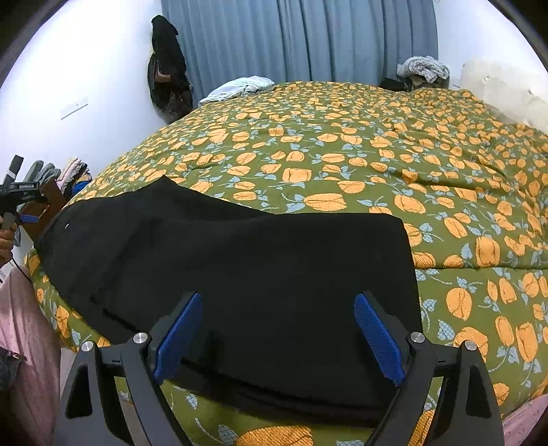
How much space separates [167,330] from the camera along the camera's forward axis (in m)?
0.073

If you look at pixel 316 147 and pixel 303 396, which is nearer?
pixel 303 396

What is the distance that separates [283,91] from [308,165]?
1.146 meters

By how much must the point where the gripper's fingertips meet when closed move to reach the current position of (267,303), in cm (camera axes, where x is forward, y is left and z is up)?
(2.2, 0.8, -1.3)

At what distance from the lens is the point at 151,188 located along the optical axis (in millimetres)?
296

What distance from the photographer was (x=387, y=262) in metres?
0.153

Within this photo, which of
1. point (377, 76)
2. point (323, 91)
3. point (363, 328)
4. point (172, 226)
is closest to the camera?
point (363, 328)

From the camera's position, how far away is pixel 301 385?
103 millimetres

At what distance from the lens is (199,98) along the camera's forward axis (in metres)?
2.218

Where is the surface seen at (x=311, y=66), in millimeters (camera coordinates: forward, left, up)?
(1716, -371, 1825)

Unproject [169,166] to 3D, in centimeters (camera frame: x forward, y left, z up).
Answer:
(42.0, 24.6, 15.8)

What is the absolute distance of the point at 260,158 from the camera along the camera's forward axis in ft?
1.254

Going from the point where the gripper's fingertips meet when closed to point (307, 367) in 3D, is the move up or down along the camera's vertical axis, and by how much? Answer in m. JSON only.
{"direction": "down", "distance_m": 0.045}

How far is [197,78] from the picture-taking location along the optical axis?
2.001 meters

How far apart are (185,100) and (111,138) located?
3.225ft

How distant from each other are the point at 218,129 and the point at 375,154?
0.422m

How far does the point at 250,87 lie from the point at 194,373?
143.5 centimetres

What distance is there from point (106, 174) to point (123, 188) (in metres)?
0.320

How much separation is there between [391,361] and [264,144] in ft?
1.433

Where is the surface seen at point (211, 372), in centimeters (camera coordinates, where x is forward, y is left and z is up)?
(11.8, 4.5, -9.3)

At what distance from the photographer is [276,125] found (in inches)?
20.17

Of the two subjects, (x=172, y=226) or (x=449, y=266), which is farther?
(x=172, y=226)

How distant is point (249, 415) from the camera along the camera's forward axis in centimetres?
10.1

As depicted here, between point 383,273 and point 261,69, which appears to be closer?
point 383,273

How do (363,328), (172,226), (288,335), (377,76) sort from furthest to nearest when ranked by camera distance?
(377,76), (172,226), (288,335), (363,328)

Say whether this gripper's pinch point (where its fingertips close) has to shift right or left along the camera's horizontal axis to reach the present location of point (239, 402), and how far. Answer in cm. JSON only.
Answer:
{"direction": "left", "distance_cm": 2.6}

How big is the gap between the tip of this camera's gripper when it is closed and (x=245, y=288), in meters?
0.044
